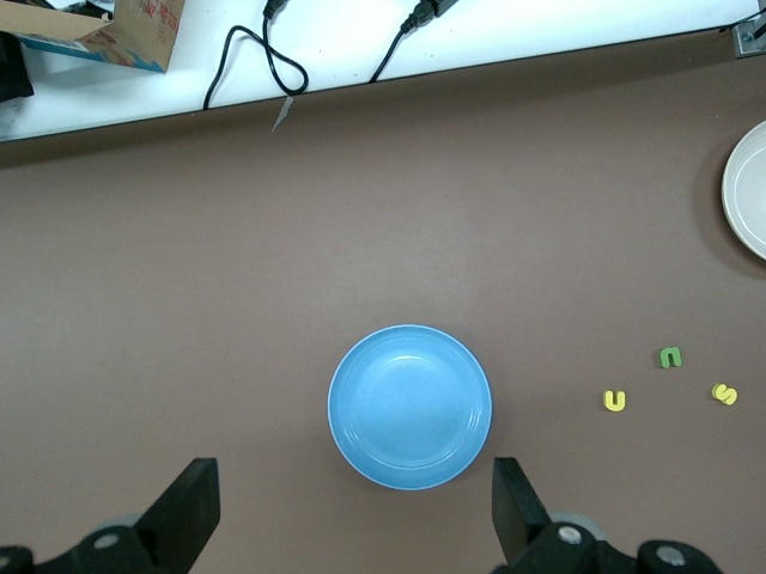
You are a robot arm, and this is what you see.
Is the blue plate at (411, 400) positioned less than 30 cm from the arm's fingertips?
Answer: No.
